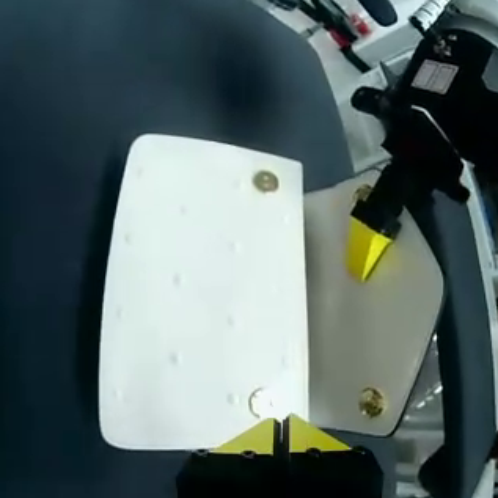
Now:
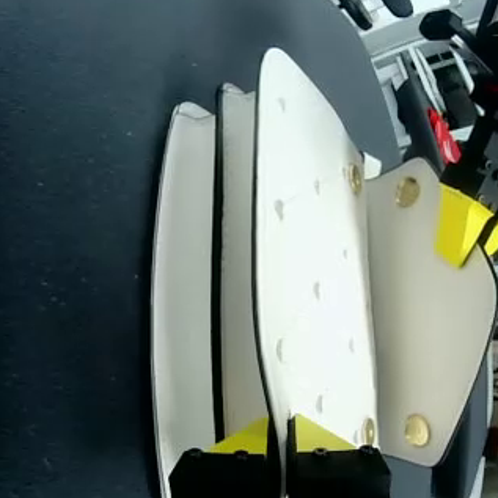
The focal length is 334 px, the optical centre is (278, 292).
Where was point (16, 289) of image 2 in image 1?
[1, 251]
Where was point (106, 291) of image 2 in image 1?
[48, 254]
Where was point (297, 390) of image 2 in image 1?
[133, 303]
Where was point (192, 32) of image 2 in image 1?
[119, 86]
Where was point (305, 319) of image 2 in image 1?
[145, 262]
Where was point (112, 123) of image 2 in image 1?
[58, 160]
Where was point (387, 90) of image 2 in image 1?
hidden
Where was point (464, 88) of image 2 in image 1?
hidden
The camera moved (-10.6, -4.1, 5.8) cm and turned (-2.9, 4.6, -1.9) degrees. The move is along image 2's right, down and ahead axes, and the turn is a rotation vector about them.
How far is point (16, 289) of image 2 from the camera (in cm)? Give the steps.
In image 1: (1, 251)
Lens distortion: too large to triangulate
Estimated depth ≈ 8.8 cm
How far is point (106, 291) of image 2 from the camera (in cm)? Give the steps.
In image 1: (48, 254)
Lens distortion: too large to triangulate
Estimated depth ≈ 11.6 cm
